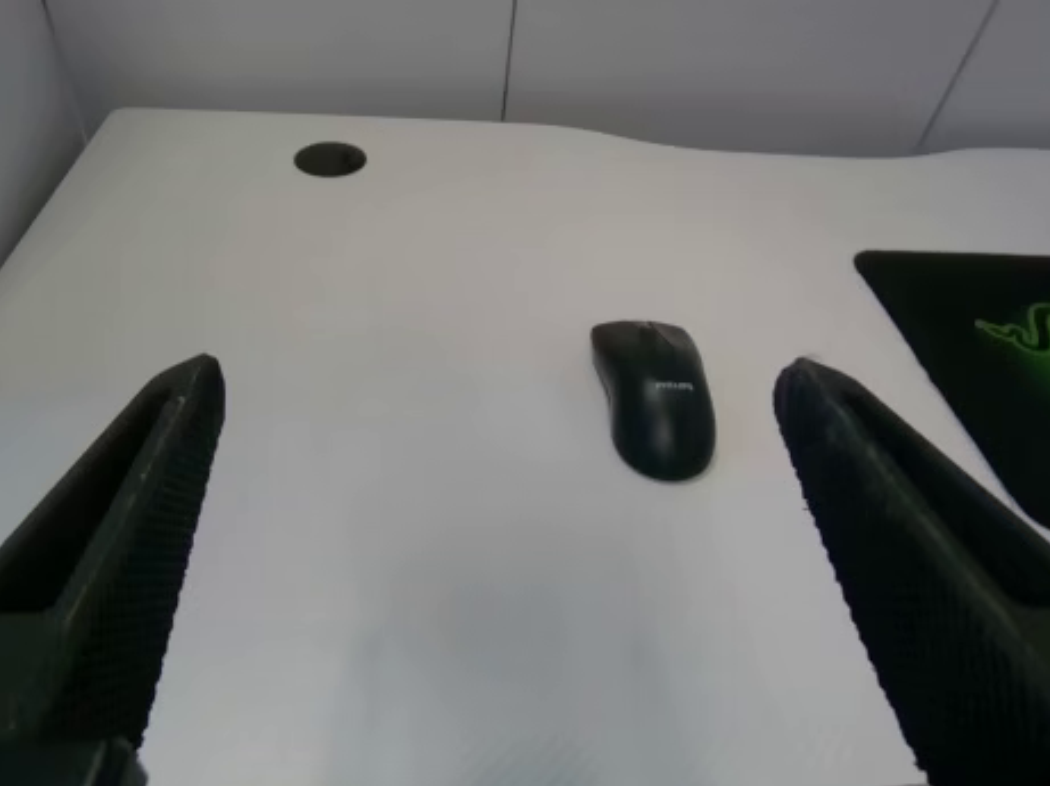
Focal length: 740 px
<question>For a person facing the camera, which one is on their left, the round black grommet or the mouse?</question>
<answer>the mouse</answer>
<question>If the robot finishes with the mouse and moves on to the round black grommet, is its sideways motion in the image to the right or left?</question>
<answer>left</answer>
<question>A time-of-flight sensor at the camera times light round trips. Which gives the longer round trip: the round black grommet or the mouse?</question>
<answer>the round black grommet</answer>
